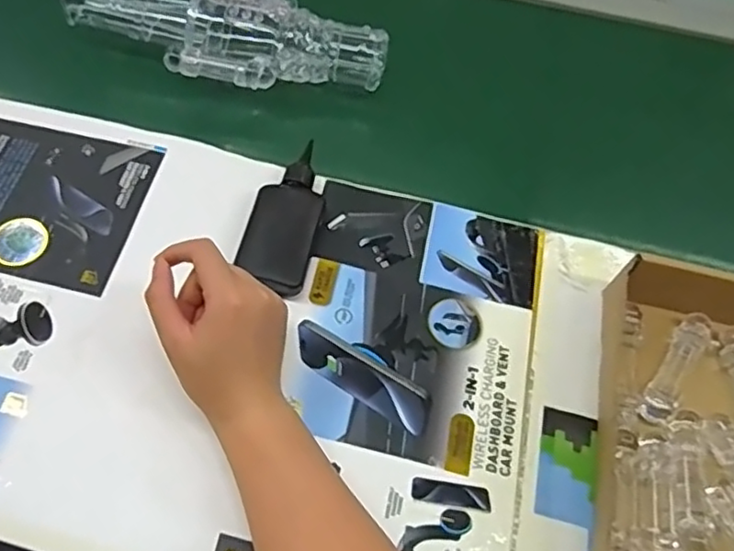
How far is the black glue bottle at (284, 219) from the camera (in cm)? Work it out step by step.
Edge pixels: (313, 141), (264, 285)
True span ~ 12.3 cm
Span in the image = sqrt((313 - 264)**2 + (285 - 141)**2) = 152 px
Focal length ~ 640 px
Depth = focal length * true span / span in the image = 640 * 12.3 / 152 = 51.8 cm
